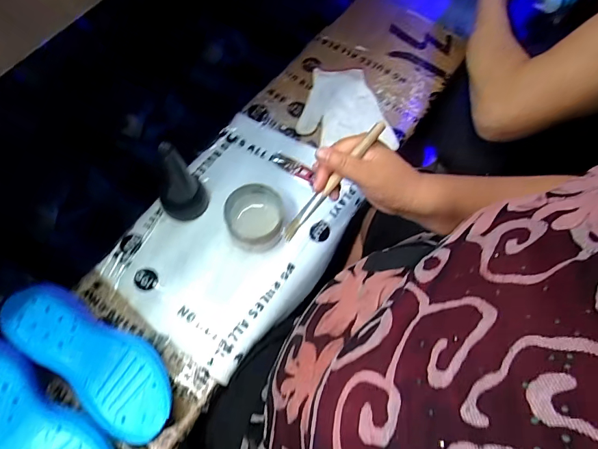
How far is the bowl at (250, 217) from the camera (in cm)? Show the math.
Edges: (254, 183), (254, 250)
Real size across the line of sight ≈ 9.5 cm
Size in pixels = 250 − 183 = 67 px
Focal length ≈ 410 px
Distance = focal length × real size / size in pixels = 410 × 9.5 / 67 = 58.1 cm
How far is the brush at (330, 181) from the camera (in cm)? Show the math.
Edges: (384, 121), (284, 237)
Real size across the line of sight ≈ 16.1 cm
Size in pixels = √((384 − 284)² + (237 − 121)²) = 153 px
Distance = focal length × real size / size in pixels = 410 × 16.1 / 153 = 43.1 cm
